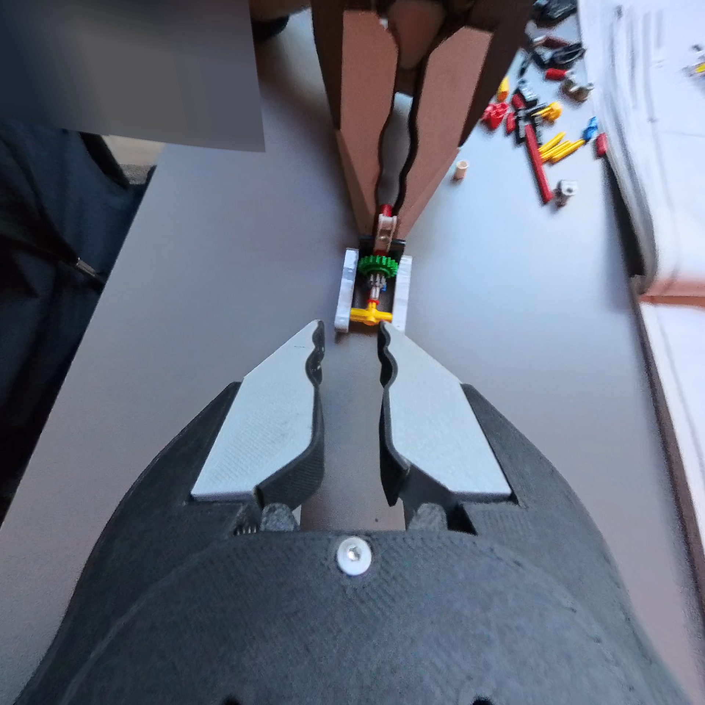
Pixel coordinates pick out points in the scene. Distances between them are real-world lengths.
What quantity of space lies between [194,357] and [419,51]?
8.08 inches

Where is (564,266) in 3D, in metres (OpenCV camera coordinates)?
(0.128, -0.052, 0.178)

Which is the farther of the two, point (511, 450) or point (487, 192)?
point (487, 192)

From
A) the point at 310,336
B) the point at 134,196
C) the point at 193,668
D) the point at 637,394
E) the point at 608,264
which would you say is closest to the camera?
the point at 193,668

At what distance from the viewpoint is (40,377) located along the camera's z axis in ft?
0.709

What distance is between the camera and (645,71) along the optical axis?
20.8 centimetres

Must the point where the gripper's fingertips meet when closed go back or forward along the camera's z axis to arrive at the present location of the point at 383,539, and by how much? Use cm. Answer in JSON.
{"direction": "back", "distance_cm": 10.1}

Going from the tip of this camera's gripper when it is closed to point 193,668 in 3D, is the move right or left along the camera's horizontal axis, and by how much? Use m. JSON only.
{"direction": "left", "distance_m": 0.020}

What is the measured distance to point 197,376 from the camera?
0.585 ft

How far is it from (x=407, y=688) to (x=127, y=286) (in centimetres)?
24.4

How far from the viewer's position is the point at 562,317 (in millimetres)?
170

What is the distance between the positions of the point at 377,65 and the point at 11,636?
0.325 metres

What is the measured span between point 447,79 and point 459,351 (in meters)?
0.130

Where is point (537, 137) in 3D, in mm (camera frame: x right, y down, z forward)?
(125, -146, 201)

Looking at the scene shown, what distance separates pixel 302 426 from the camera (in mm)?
79

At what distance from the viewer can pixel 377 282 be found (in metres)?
0.163

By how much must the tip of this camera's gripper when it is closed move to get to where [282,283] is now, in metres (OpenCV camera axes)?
(-0.045, -0.031, 0.039)

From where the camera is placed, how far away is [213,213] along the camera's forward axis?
212mm

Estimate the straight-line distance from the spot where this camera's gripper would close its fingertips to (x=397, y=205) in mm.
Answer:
76

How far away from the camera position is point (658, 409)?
0.152 metres

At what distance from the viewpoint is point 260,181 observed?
0.217 metres

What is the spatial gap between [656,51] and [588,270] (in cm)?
18.9

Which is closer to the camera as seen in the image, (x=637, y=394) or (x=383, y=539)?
(x=383, y=539)

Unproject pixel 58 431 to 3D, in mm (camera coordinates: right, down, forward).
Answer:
(-174, 47, 175)

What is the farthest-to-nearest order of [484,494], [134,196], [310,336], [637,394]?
[134,196]
[637,394]
[310,336]
[484,494]

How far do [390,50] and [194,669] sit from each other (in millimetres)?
201

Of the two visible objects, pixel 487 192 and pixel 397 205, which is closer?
pixel 397 205
